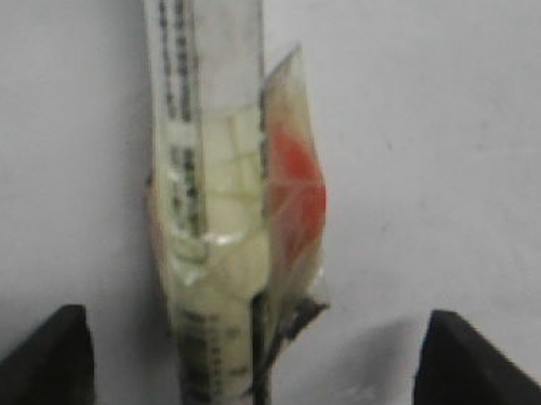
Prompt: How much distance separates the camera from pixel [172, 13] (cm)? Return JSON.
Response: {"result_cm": 8.5}

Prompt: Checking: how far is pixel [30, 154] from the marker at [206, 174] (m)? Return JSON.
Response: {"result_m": 0.039}

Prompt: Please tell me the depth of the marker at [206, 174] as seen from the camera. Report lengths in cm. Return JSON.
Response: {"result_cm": 9.3}

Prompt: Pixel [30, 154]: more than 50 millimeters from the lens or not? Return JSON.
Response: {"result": true}

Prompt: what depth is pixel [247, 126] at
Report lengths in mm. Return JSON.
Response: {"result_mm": 93}

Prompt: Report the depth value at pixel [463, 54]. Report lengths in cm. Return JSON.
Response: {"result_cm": 12.0}

